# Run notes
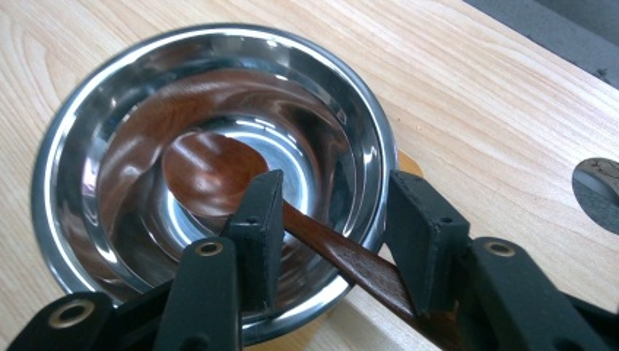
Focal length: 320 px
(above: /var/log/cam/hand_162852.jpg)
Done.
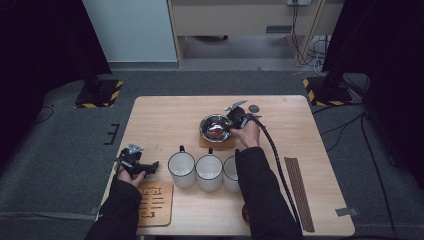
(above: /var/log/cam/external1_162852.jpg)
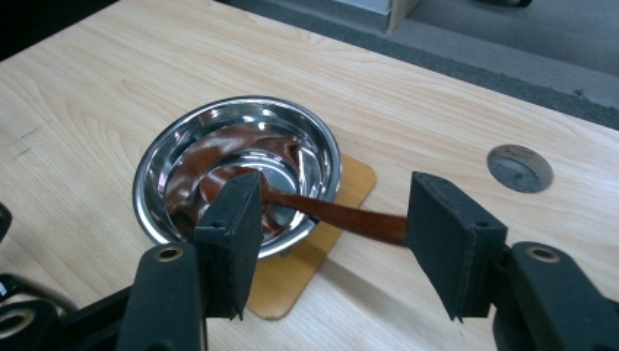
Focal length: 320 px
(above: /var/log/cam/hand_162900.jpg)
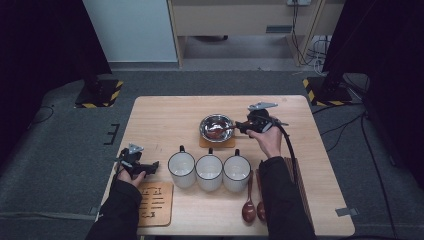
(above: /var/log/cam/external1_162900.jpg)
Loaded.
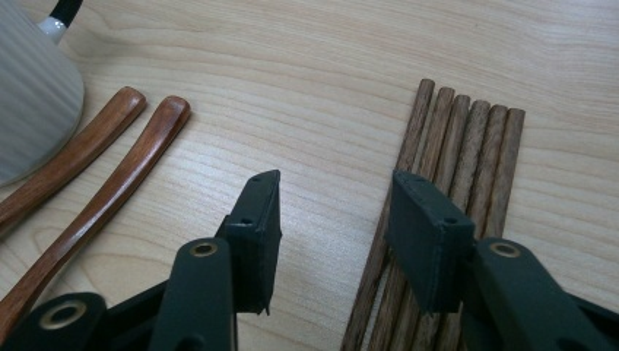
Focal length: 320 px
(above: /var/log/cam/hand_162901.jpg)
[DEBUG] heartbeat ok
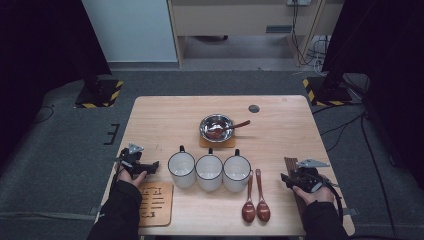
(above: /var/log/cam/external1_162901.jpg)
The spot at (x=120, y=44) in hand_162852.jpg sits twenty centimetres from the camera.
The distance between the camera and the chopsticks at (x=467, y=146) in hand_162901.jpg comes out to thirteen centimetres.
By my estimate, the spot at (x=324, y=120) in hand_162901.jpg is fifteen centimetres from the camera.
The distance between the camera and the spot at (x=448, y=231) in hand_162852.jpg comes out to seven centimetres.
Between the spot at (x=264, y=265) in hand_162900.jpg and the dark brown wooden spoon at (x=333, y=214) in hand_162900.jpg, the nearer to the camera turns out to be the dark brown wooden spoon at (x=333, y=214) in hand_162900.jpg.
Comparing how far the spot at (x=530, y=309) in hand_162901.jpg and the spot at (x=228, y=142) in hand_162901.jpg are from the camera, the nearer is the spot at (x=530, y=309) in hand_162901.jpg.
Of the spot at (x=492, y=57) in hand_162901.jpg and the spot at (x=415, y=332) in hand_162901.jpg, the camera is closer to the spot at (x=415, y=332) in hand_162901.jpg.
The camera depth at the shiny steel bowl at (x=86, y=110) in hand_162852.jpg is thirteen centimetres.
